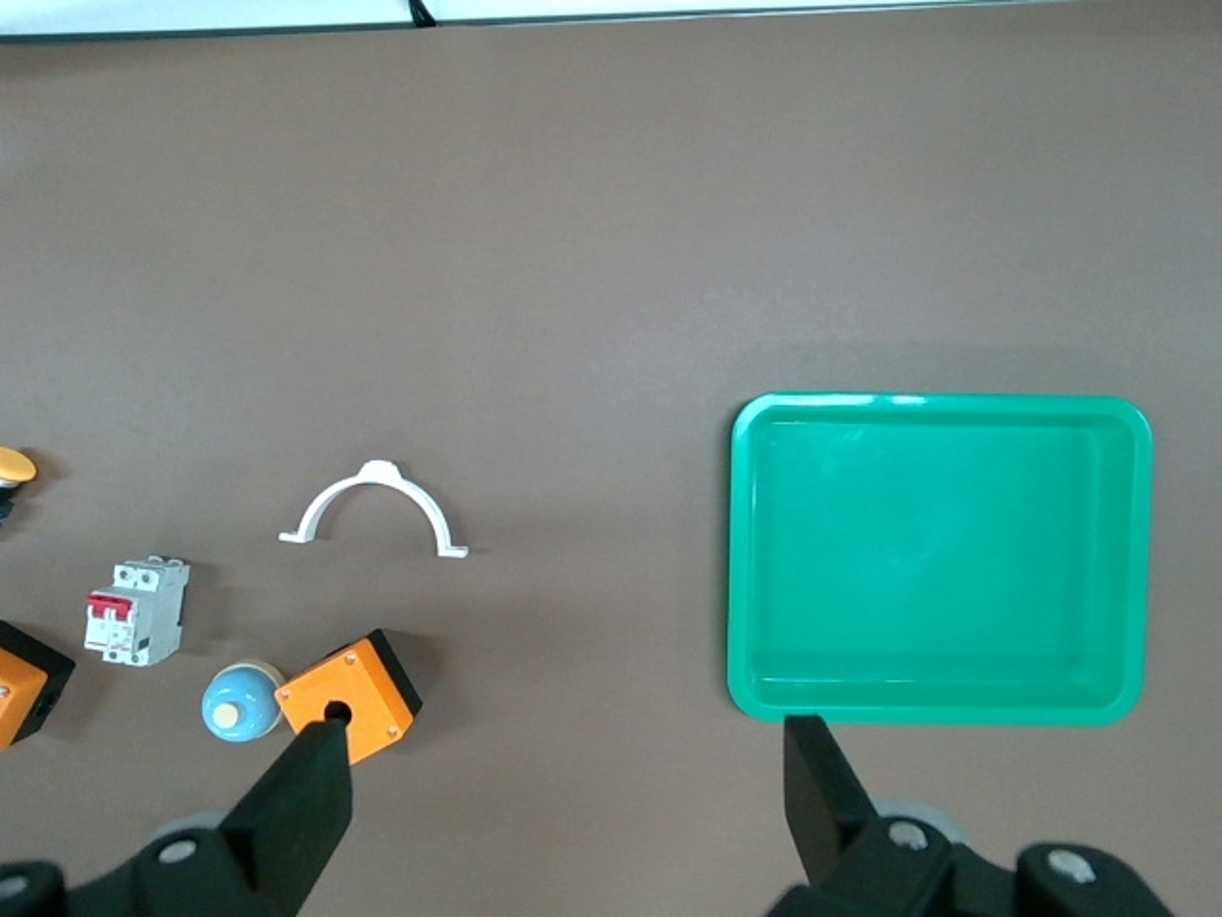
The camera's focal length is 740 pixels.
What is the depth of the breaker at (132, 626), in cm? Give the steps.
Physical size ≈ 7.6 cm
Edges: (128, 663), (141, 562)
Apparent size = sqrt((141 - 128)^2 + (663 - 562)^2) = 102 px
Depth = focal length * physical size / apparent size = 740 * 7.6 / 102 = 55.1 cm
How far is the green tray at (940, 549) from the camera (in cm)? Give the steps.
Physical size ≈ 32.8 cm
Edges: (729, 555), (1145, 561)
Apparent size = sqrt((1145 - 729)^2 + (561 - 555)^2) = 416 px
Depth = focal length * physical size / apparent size = 740 * 32.8 / 416 = 58.3 cm
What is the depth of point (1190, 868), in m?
0.617
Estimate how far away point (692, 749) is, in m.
0.618
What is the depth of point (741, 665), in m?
0.589
